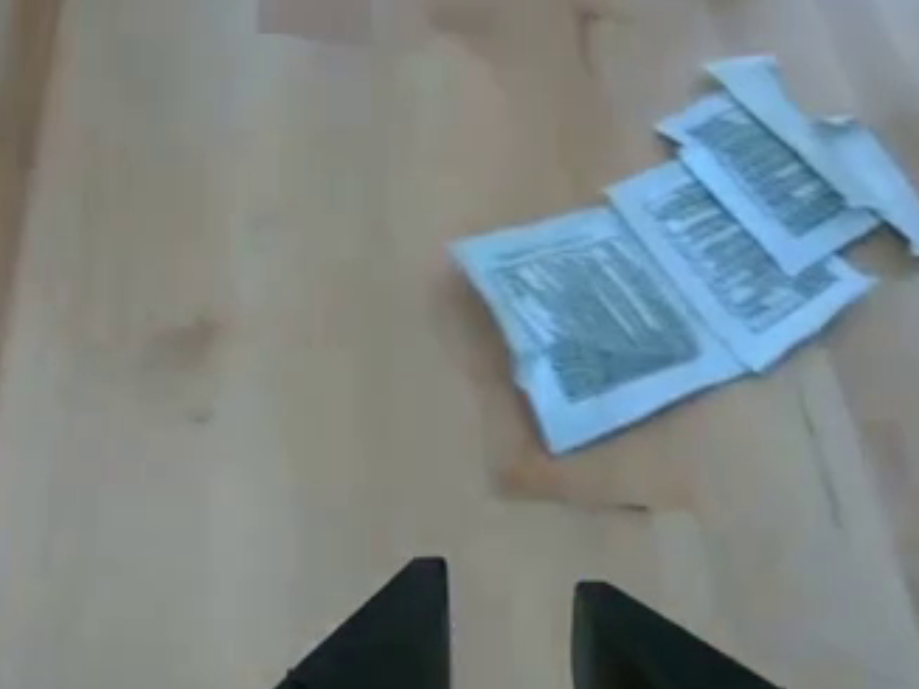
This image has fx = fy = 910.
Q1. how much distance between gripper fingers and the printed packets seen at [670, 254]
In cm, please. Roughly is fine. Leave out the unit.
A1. 13

